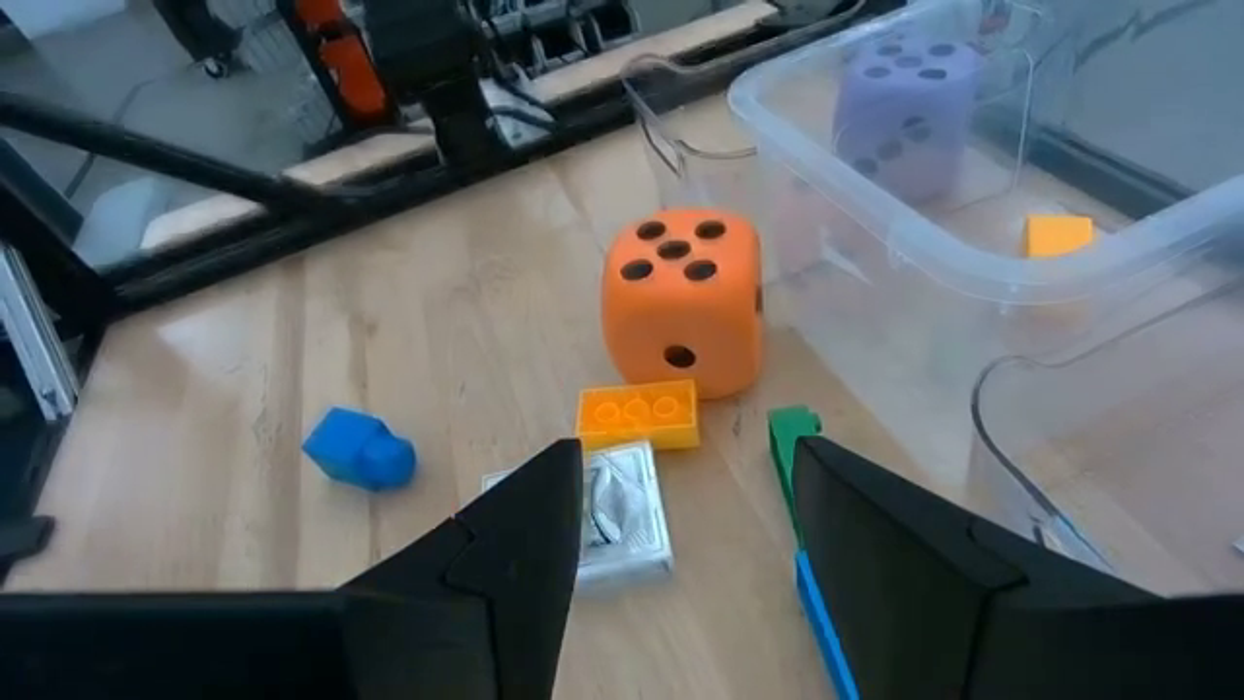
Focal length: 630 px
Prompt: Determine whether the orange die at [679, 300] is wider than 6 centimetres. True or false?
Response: true

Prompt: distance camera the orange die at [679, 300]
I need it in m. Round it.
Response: about 0.31 metres

